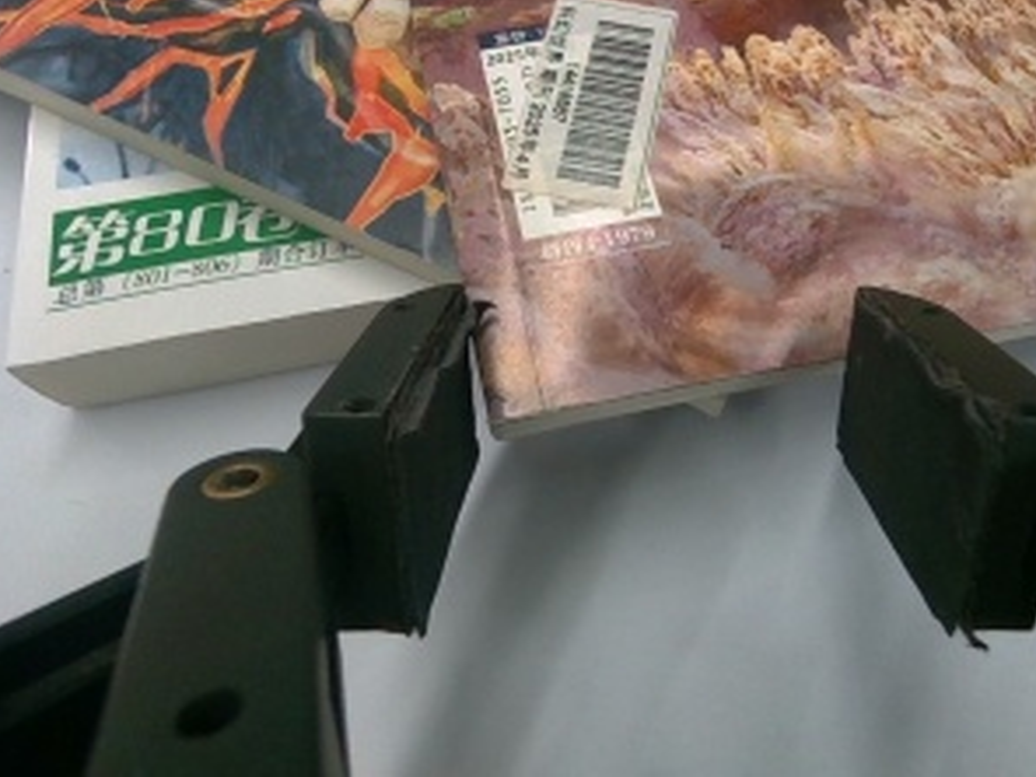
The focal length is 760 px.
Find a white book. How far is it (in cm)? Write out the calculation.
Position in the image: (183, 292)
Endpoints: (144, 392), (229, 196)
Size in the image = √((229 − 144)² + (392 − 196)²) = 214 px
Real size ≈ 3.5 cm
Depth = focal length × real size / size in the image = 760 × 3.5 / 214 = 12.4 cm
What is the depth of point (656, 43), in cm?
11.8
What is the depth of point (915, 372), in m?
0.082
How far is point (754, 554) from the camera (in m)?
0.121
